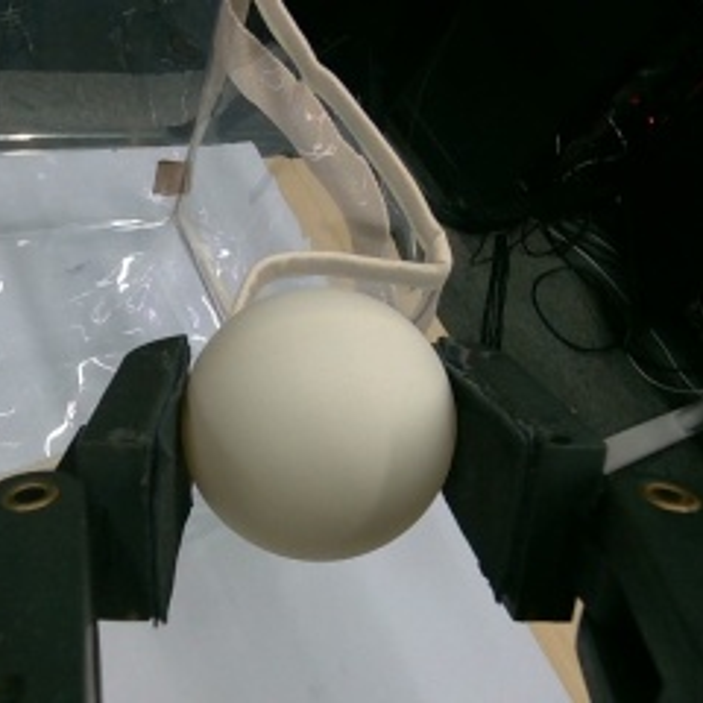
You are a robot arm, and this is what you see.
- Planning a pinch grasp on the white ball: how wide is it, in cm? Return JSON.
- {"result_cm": 3.7}
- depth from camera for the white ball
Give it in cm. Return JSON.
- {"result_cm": 8.2}
